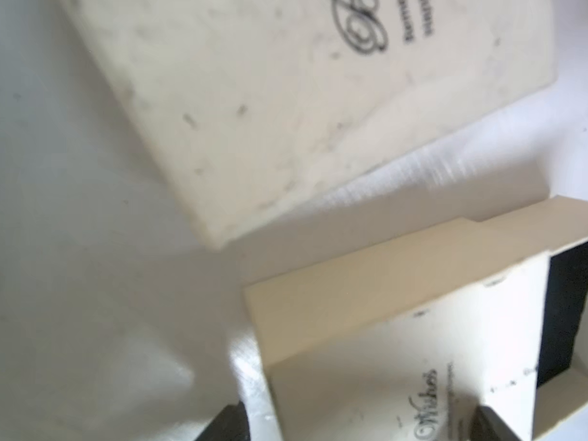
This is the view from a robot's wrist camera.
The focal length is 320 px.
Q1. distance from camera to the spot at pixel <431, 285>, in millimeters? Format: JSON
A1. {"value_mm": 74}

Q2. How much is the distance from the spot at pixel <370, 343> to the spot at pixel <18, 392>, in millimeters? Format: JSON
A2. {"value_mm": 82}

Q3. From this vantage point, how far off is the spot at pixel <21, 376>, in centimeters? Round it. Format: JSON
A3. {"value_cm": 9}

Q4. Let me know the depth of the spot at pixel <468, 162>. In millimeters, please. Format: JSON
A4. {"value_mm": 98}

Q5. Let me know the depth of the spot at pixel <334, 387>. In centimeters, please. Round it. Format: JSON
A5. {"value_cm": 7}

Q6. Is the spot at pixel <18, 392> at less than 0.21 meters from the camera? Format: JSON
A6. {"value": true}

